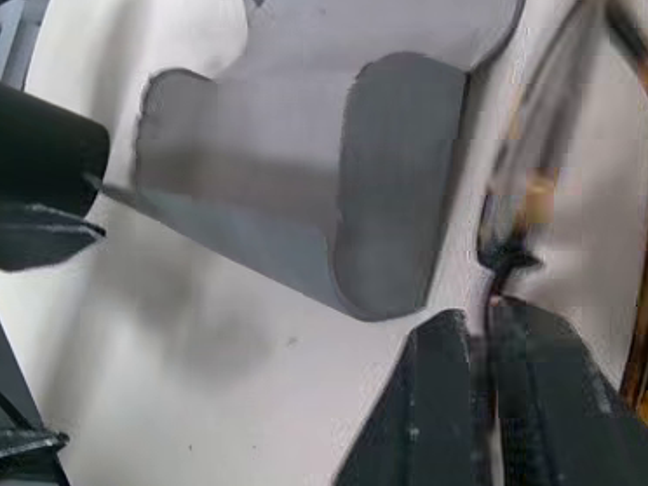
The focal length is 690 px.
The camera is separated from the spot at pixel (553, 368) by 7 cm.
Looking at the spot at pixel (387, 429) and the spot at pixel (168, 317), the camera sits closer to the spot at pixel (387, 429).
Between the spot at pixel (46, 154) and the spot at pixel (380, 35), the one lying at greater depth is the spot at pixel (46, 154).
